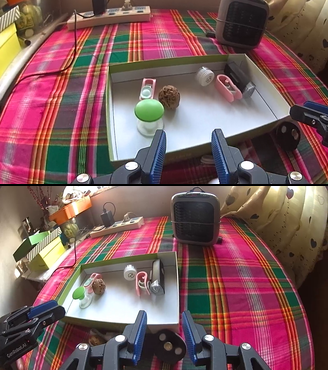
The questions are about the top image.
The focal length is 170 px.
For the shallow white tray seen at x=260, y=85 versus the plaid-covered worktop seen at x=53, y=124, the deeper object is the shallow white tray.
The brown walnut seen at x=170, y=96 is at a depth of 20.8 centimeters.
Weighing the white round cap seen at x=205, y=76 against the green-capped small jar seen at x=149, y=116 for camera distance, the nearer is the green-capped small jar.
